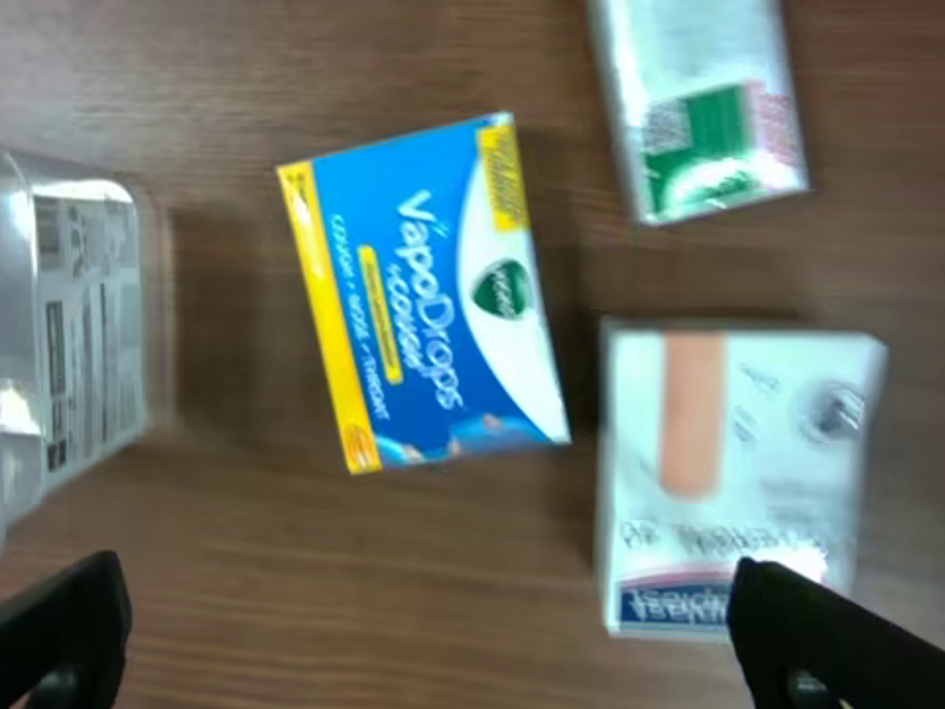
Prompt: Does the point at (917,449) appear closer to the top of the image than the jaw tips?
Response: yep

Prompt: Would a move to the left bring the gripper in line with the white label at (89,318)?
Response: yep

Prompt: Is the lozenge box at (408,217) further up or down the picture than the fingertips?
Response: up

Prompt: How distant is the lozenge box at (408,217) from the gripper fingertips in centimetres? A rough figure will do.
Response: about 14 cm

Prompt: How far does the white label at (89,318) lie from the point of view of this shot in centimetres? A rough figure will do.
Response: about 21 cm

